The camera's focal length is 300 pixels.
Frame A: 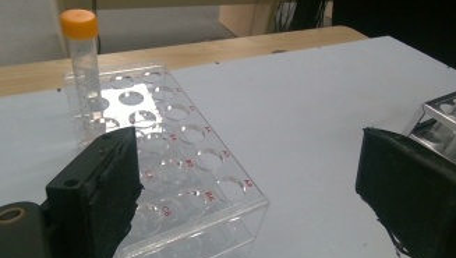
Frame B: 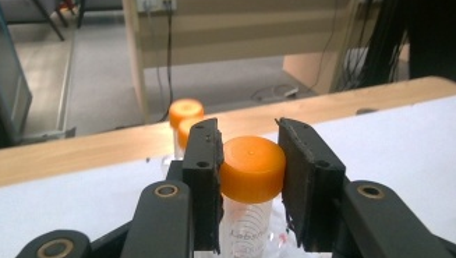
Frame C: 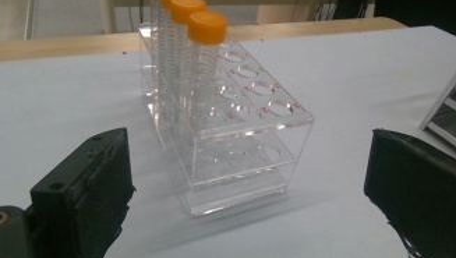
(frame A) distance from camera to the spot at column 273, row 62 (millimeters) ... 449
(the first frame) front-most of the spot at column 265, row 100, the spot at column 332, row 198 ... spot at column 332, row 198
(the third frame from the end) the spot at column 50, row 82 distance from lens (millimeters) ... 359
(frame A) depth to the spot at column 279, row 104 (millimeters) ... 365
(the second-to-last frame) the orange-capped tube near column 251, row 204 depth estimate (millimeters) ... 99
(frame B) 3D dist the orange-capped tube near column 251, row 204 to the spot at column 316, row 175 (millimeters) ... 28
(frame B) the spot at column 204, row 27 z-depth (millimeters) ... 1456
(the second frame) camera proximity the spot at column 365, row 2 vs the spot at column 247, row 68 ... spot at column 365, row 2
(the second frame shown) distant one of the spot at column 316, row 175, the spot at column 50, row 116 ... spot at column 50, row 116
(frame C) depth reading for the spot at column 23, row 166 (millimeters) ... 219
